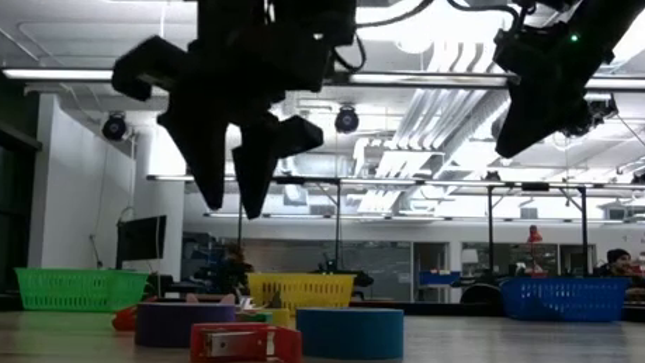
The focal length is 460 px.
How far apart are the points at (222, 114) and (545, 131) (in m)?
0.391
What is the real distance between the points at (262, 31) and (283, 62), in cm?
3.3
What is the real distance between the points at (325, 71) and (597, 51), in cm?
31.7
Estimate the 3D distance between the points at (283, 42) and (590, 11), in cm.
35.3
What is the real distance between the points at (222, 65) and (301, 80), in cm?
5.9
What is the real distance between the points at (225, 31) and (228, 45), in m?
0.023
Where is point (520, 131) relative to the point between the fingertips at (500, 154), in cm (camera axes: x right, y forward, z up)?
0.7, -3.6, 1.8
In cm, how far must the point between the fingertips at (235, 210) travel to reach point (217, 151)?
4.8
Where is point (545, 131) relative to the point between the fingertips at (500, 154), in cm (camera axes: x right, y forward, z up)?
4.5, -1.9, 2.2
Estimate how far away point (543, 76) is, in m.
0.435
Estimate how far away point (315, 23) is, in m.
0.382
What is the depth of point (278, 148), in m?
0.382
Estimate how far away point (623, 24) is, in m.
0.463
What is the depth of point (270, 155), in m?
0.378
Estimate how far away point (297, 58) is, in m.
0.318
